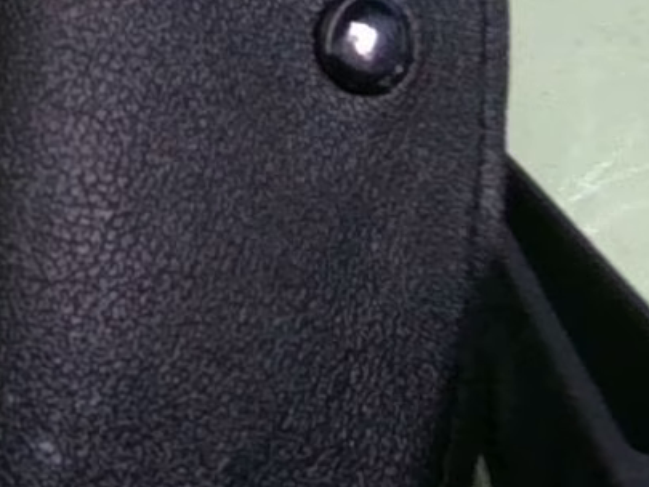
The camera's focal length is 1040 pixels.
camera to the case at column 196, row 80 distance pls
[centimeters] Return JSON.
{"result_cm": 9.5}
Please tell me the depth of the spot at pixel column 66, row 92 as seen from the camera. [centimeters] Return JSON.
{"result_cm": 9.1}
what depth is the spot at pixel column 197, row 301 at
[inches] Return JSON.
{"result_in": 3.7}
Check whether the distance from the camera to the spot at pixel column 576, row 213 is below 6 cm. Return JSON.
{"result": false}
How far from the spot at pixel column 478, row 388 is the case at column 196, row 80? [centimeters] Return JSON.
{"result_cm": 4.1}
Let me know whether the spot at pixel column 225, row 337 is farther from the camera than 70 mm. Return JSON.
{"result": true}
